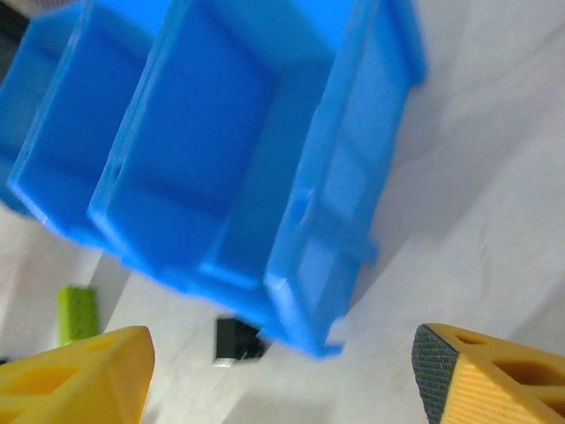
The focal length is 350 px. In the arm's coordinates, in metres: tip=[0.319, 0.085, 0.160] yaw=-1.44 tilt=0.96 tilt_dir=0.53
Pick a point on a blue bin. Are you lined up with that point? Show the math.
Blue bin: at (244, 176)
Going straight down, the gripper lands at: (399, 351)
Gap right in the picture ≈ -0.113 m
Gap up in the picture ≈ 0.147 m
Picture right, in the arm's axes = (cos(yaw), sin(yaw)) = (cos(-1.44), sin(-1.44)) = (0.130, -0.991)
Picture up, in the arm's axes = (-sin(yaw), cos(yaw)) = (0.991, 0.130)
Move = gap right × picture right + gap up × picture up = -0.113 × (0.130, -0.991) + 0.147 × (0.991, 0.130) = (0.131, 0.131) m
New position = tip + move = (0.319, 0.085) + (0.131, 0.131) = (0.450, 0.216) m
Length of the move = √(0.131² + 0.131²) = 0.185 m
Lined up (within 0.02 m)? 0.185 ≥ 0.02, so no
